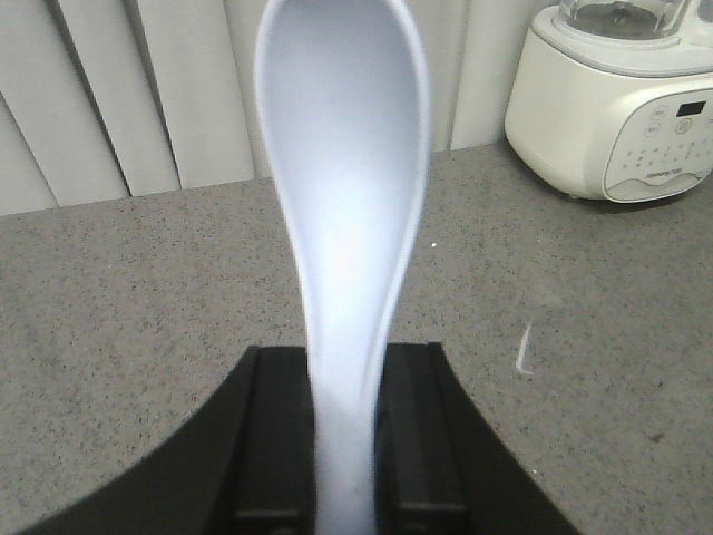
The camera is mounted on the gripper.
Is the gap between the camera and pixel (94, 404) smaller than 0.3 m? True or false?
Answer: False.
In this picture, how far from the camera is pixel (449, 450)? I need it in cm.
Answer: The depth is 8.7 cm.
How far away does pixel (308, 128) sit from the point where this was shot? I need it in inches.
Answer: It's roughly 4.8 in from the lens.
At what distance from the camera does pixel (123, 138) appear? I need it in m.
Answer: Looks like 0.620 m.
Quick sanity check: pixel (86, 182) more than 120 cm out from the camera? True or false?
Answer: False.
